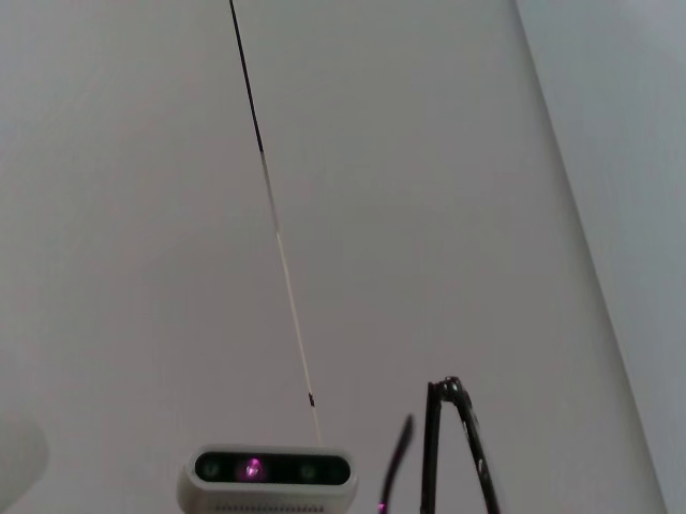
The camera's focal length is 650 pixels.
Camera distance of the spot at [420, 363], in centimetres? The range from the camera to the spot at [420, 363] is 82.9 cm.
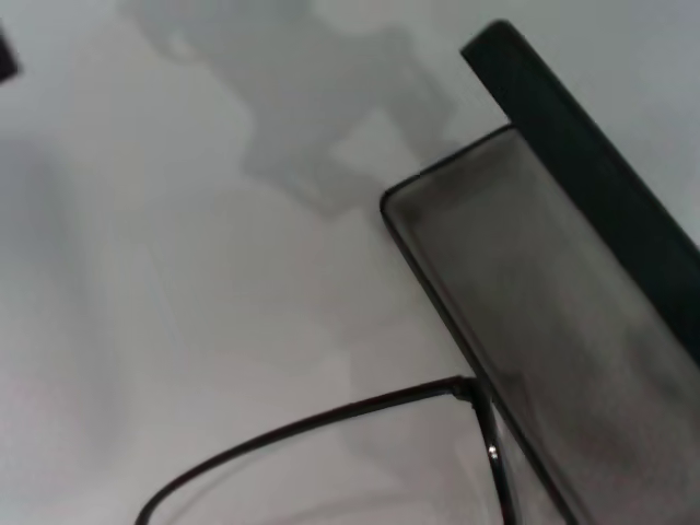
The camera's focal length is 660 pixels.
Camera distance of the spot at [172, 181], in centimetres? The range from the camera to the spot at [172, 181] is 28.6 cm.
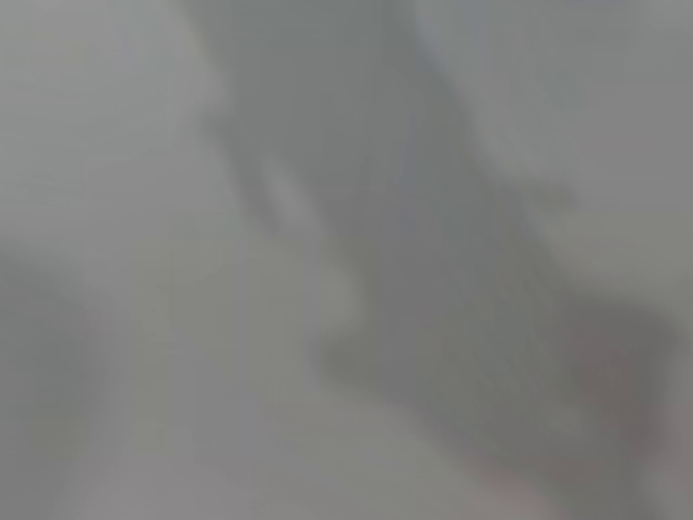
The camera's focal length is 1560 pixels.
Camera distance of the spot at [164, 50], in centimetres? The range from the camera to the spot at [164, 50] is 43.6 cm.
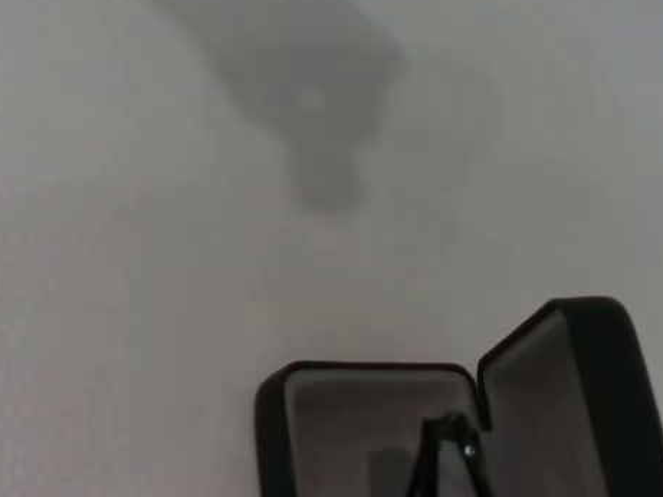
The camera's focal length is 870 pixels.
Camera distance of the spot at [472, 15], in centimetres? The range from the camera to the spot at [472, 15] is 33.7 cm.
